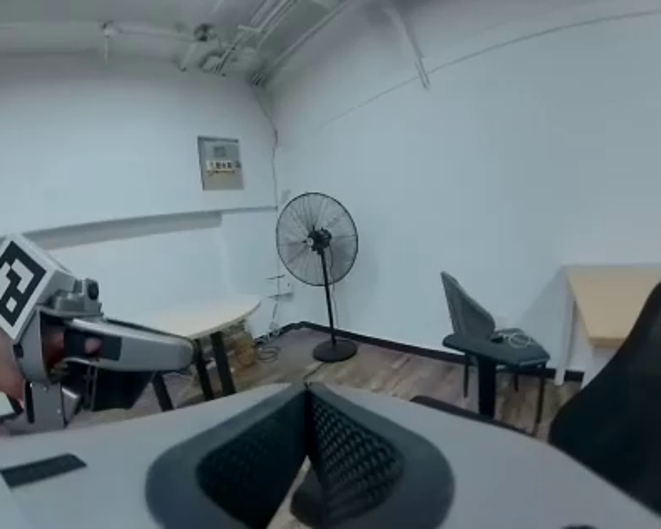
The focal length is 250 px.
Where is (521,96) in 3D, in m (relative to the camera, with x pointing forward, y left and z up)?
(1.153, -1.170, 1.002)

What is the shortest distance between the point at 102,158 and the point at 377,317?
272.9 centimetres

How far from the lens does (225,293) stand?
7.821ft

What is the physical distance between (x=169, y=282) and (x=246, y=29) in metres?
2.405

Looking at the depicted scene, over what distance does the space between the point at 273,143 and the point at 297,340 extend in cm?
224.0

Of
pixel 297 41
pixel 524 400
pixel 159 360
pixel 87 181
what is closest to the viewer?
pixel 159 360

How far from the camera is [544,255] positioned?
1276 millimetres

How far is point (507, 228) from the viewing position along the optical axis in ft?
4.603

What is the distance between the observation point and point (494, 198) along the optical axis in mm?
1423

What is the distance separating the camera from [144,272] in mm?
1855

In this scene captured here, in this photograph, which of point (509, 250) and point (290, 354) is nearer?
point (509, 250)

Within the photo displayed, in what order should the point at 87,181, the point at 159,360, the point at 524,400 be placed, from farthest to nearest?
the point at 87,181 → the point at 524,400 → the point at 159,360

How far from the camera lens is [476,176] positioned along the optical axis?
1473mm

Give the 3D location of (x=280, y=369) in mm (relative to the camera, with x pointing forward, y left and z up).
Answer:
(2010, 416, -887)

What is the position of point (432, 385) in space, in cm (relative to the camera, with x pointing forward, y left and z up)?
(156.1, -69.6, -81.8)

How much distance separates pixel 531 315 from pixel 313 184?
6.935 feet

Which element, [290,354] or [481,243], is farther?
[290,354]

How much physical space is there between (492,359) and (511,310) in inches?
42.06

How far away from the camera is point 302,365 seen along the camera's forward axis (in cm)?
204.5

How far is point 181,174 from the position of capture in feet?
6.569

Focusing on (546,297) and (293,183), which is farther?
(293,183)

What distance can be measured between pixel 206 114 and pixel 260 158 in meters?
0.729

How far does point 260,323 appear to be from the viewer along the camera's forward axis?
2.628 m
